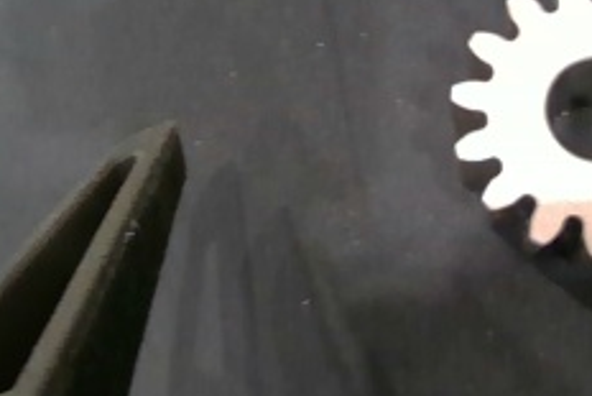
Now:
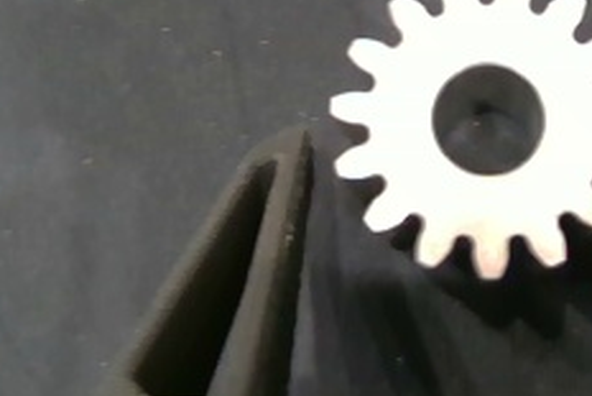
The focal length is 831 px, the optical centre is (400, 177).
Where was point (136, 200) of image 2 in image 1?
[242, 180]
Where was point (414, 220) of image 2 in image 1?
[528, 201]
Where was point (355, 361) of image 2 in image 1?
[448, 334]
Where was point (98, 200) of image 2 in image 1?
[207, 180]
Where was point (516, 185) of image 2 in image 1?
out of view
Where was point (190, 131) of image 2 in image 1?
[293, 117]
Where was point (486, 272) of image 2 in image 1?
out of view
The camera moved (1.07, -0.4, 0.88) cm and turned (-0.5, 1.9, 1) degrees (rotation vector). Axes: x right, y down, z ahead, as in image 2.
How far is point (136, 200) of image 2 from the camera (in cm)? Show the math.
Match in image 1: (242, 180)
Lens distortion: small
With the camera's turn undone = (242, 180) rotated by (0.5, -1.9, -1) degrees = (213, 176)
Shift in x = 213 - 136 = 77 px
Pixels from centre = 213 - 400 = -187 px
Depth = (focal length * move right - pixels from centre * move ahead) / shift = (831 * 1.07 - (-187) * 0.88) / 77 = (889.17 - (-164.56)) / 77 = 1053.73 / 77 = 13.7 cm
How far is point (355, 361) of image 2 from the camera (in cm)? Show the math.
Match in image 1: (448, 334)
Lens distortion: small
With the camera's turn undone = (448, 334) rotated by (0.5, -1.9, -1) degrees = (423, 326)
Shift in x = 423 - 355 = 68 px
Pixels from centre = 423 - 400 = 23 px
Depth = (focal length * move right - pixels from centre * move ahead) / shift = (831 * 1.07 - 23 * 0.88) / 68 = (889.17 - 20.24) / 68 = 868.93 / 68 = 12.8 cm
